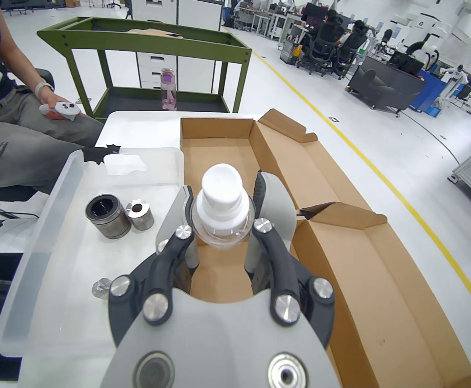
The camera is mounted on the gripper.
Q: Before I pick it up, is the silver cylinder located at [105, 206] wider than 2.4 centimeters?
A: yes
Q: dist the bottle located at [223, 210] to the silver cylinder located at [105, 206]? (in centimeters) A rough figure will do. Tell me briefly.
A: 31 centimeters or so.
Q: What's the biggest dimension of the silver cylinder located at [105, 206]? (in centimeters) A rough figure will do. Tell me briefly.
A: Approximately 8 centimeters.
